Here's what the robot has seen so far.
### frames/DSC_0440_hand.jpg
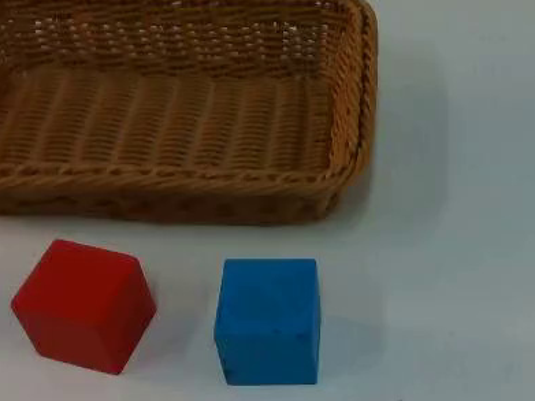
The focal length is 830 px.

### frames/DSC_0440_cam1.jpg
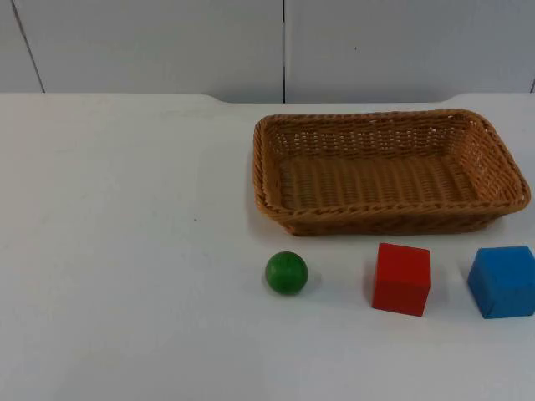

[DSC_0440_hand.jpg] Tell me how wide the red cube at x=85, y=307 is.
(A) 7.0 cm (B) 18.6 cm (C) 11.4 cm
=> A
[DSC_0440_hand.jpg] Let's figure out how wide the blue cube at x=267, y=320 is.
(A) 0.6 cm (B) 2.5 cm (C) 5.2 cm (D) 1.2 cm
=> C
